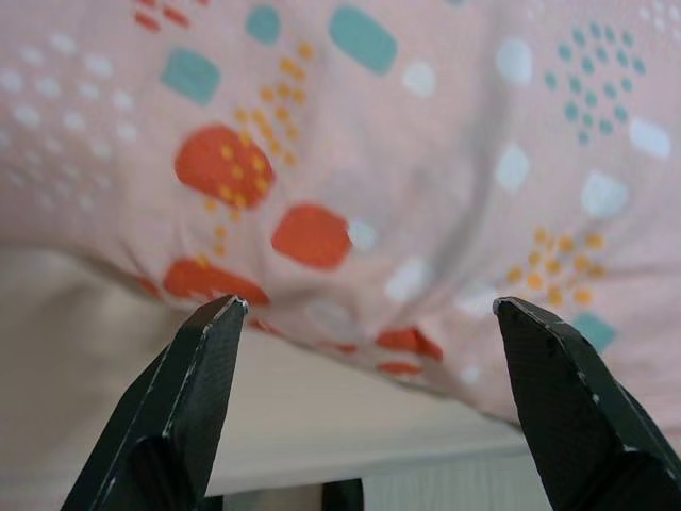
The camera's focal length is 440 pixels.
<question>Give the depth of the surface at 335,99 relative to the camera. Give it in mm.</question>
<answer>About 161 mm.</answer>
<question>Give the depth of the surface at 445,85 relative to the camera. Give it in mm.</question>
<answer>About 168 mm.</answer>
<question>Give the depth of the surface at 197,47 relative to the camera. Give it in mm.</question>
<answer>About 146 mm.</answer>
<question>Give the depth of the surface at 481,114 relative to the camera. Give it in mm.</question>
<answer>About 174 mm.</answer>
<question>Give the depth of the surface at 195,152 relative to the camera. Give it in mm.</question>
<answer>About 160 mm.</answer>
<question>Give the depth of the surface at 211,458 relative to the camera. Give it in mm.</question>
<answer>About 85 mm.</answer>
